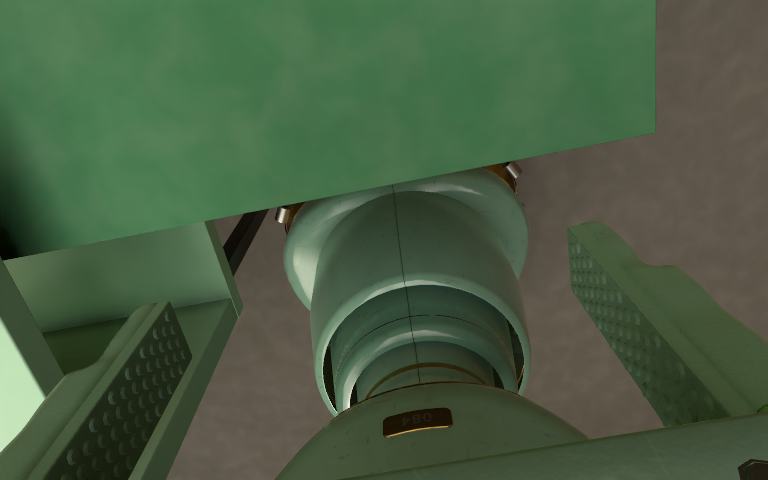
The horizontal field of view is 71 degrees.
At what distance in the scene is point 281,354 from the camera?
1.391 metres

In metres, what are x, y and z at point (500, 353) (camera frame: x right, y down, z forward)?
(0.147, 0.144, 0.680)

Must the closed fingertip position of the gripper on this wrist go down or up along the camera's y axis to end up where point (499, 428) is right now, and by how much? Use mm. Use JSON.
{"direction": "down", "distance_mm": 140}

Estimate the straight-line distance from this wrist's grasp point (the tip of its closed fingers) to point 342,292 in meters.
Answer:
0.606

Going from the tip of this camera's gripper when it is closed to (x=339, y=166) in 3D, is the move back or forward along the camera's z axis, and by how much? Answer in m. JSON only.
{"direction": "forward", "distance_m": 0.280}

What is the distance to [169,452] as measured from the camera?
54.9 cm

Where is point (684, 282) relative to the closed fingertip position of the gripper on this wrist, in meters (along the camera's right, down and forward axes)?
(0.064, -0.007, -0.044)

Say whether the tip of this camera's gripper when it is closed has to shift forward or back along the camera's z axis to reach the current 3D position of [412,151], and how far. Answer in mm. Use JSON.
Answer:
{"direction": "forward", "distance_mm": 276}

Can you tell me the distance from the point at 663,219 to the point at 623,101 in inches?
37.88

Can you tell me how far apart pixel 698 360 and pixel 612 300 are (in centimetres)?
3.0

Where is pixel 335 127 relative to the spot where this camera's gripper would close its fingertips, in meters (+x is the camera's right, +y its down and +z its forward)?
(-0.034, -0.103, 0.267)

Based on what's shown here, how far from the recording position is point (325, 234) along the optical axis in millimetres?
976

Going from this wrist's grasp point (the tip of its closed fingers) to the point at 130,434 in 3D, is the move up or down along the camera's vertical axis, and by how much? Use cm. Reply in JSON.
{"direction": "down", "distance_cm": 2.9}

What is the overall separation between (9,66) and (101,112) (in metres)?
0.069

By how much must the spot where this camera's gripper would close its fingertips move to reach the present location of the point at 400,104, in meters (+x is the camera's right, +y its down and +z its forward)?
(0.016, -0.119, 0.261)

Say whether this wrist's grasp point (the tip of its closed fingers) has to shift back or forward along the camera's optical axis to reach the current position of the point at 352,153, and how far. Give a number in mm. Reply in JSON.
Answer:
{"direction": "forward", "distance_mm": 276}

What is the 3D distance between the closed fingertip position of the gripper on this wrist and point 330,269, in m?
0.685

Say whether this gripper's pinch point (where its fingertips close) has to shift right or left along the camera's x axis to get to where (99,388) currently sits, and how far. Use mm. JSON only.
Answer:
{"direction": "left", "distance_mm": 58}

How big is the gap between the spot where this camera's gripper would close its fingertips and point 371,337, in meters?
0.537

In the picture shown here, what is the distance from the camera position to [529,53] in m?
0.399
